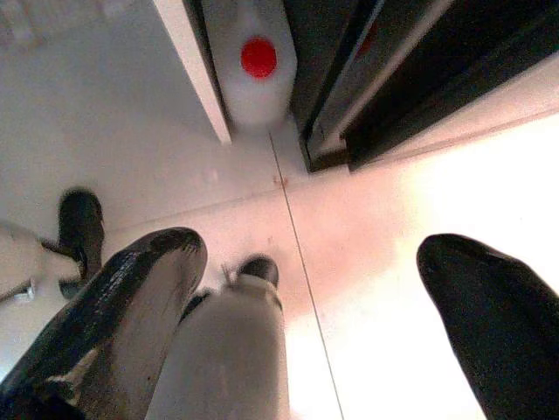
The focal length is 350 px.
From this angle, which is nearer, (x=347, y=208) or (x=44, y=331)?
(x=44, y=331)

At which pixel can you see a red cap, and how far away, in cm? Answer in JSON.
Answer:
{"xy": [254, 66], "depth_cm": 40.9}

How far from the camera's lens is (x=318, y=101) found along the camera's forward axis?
436 millimetres

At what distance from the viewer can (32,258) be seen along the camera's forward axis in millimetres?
414

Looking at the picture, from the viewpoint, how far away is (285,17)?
0.418 metres

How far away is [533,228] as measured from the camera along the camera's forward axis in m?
0.644

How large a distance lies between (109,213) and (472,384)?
63.8cm

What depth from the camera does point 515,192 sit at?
0.640 metres

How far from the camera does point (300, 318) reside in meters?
0.625

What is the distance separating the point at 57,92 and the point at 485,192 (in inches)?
30.97

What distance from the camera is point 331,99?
39.4 cm

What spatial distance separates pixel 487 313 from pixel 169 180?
59.6 cm

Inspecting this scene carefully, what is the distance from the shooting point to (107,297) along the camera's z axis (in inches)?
2.51

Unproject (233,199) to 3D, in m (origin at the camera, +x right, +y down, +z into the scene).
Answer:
(-0.077, -0.015, 0.620)

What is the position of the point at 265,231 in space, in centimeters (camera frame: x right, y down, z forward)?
(-2.0, 4.2, 62.2)

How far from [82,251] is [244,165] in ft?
0.973

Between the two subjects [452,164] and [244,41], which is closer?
[244,41]
